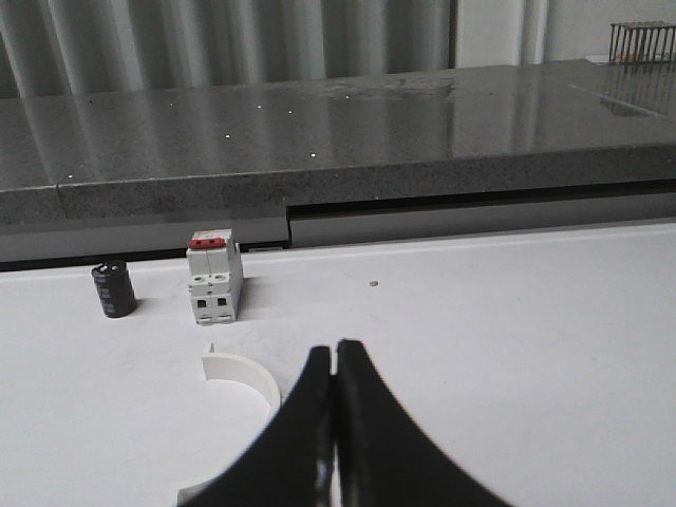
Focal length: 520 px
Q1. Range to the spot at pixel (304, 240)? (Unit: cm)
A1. about 60.1 cm

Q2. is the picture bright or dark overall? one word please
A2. bright

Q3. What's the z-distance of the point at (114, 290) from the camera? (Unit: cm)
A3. about 48.0 cm

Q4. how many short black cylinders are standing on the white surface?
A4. there's just one.

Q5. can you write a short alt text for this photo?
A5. a dark gripper reaches over a white table with a few small parts on it, in front of a dark glossy countertop.

